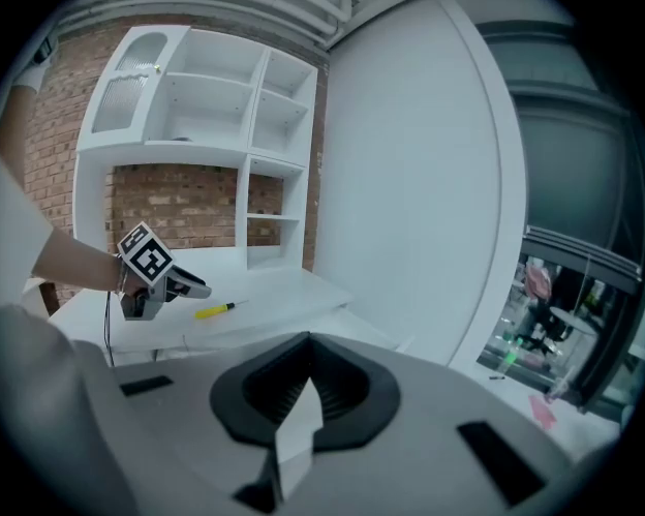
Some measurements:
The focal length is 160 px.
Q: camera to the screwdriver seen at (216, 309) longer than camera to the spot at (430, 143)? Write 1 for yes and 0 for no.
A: 0
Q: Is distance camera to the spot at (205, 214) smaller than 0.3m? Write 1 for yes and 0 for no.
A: 0
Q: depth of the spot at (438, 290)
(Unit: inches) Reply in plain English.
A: Seen from the camera, the spot at (438, 290) lies at a depth of 21.4in.
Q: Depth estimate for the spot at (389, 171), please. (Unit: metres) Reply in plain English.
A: The spot at (389, 171) appears at a camera distance of 0.660m.
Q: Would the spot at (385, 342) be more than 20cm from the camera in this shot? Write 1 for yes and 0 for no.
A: 1
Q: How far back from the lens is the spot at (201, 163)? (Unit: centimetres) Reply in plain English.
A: The estimated depth of the spot at (201, 163) from the camera is 54.6cm.
